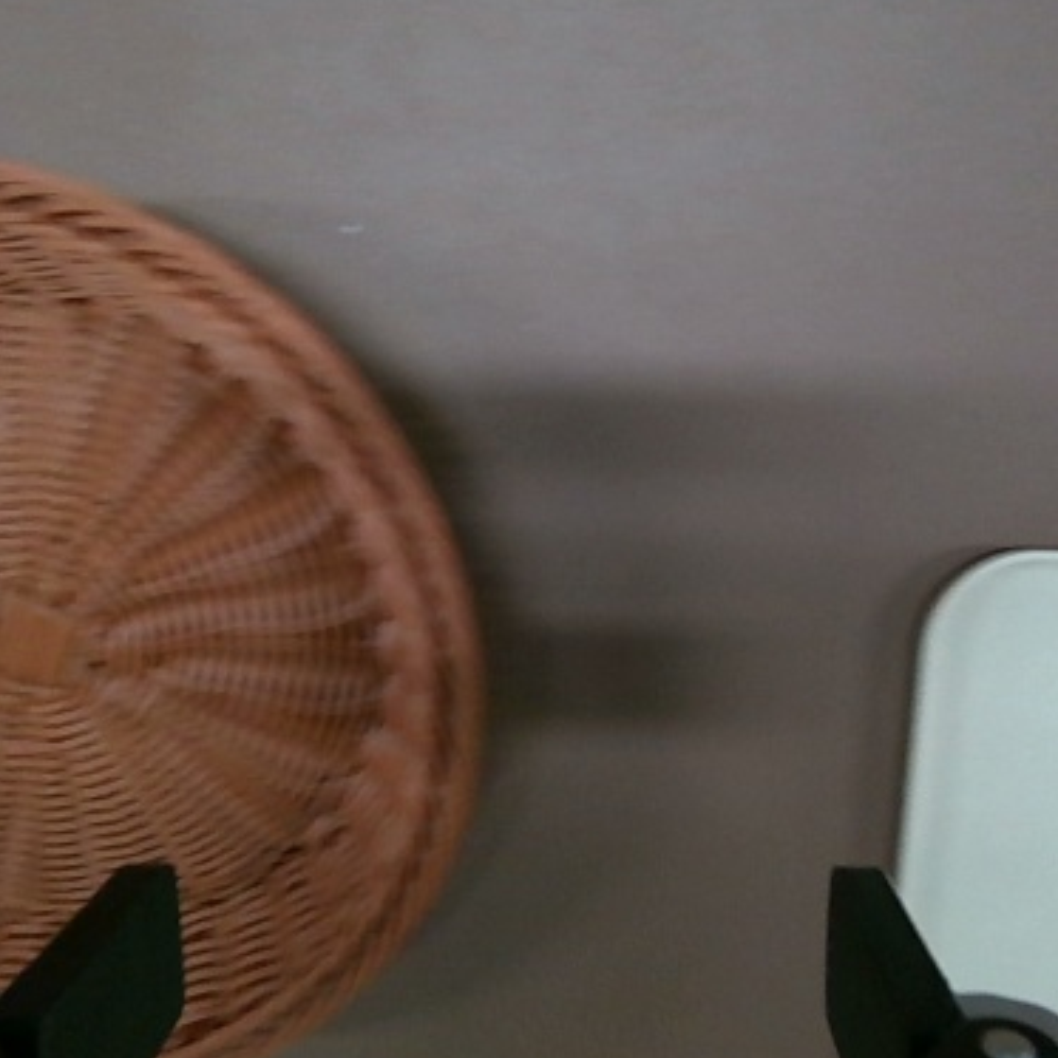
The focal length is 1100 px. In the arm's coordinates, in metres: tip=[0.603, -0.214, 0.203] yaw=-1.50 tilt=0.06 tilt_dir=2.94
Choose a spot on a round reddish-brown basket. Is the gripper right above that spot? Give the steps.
Round reddish-brown basket: pixel (72, 585)
Spot straight below the gripper: (564, 549)
Offset right in the picture: about -0.157 m
Offset up in the picture: about -0.007 m
Picture right, in the arm's axes = (cos(yaw), sin(yaw)) = (cos(-1.50), sin(-1.50)) = (0.071, -0.997)
Picture up, in the arm's axes = (-sin(yaw), cos(yaw)) = (0.997, 0.071)
Move = offset right * picture right + offset up * picture up = -0.157 * (0.071, -0.997) + (-0.007) * (0.997, 0.071) = (-0.018, 0.156) m
Target = tip + move = (0.603, -0.214) + (-0.018, 0.156) = (0.585, -0.058) m
Length of the move = sqrt((-0.018)^2 + 0.156^2) = 0.157 m
Lined up (within 0.02 m)? 0.157 >= 0.02, so no
